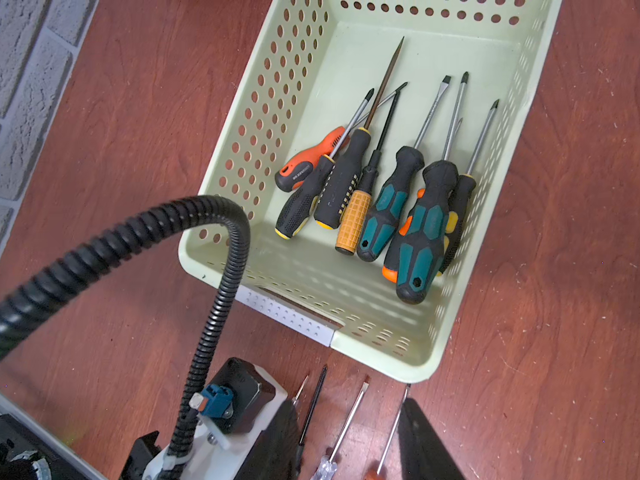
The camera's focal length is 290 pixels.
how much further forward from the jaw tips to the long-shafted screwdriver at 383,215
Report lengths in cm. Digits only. 17.2
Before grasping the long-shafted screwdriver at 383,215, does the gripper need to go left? no
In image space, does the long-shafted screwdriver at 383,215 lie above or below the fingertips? above
